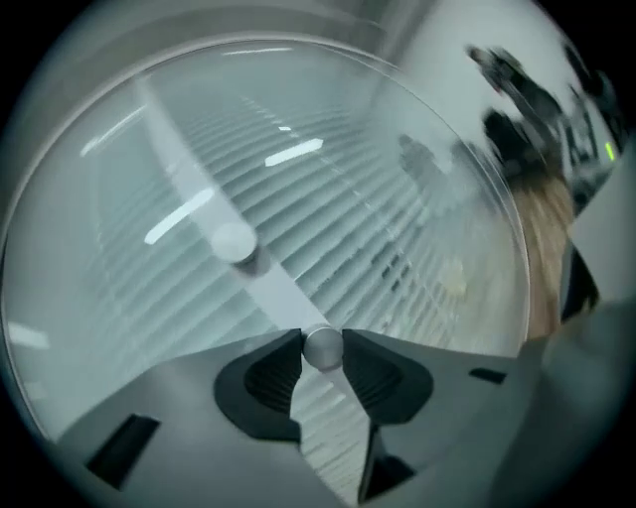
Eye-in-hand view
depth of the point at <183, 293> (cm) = 11.8
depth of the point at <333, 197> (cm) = 19.5
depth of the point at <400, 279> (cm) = 19.8
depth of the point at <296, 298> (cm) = 12.1
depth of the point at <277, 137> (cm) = 19.7
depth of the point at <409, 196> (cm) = 25.0
